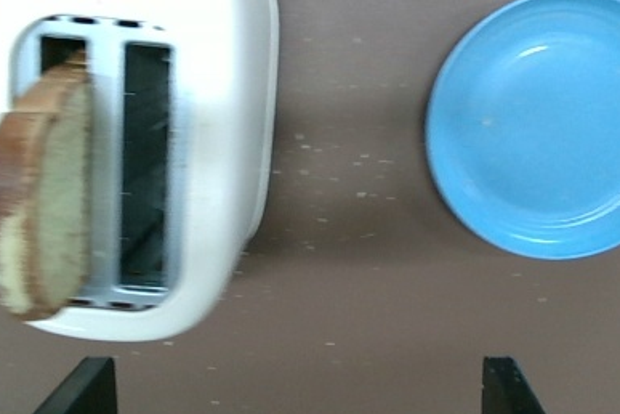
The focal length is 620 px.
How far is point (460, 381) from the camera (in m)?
0.512
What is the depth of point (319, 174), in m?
0.478
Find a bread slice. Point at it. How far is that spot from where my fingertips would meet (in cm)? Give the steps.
Where the fingertips would meet: pixel (301, 370), depth ≈ 16.4 cm
Bread slice: pixel (40, 140), depth ≈ 24.9 cm
Ahead = object depth - fingertip depth = 24.9 - 16.4 = 8.5 cm
Right of the fingertips ≈ -11.0 cm
Down from the fingertips ≈ -6.0 cm
Straight-line distance = sqrt(ahead^2 + right^2 + down^2) = sqrt(8.5^2 + (-11.0)^2 + (-6.0)^2) = 15.1 cm
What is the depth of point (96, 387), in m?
0.139
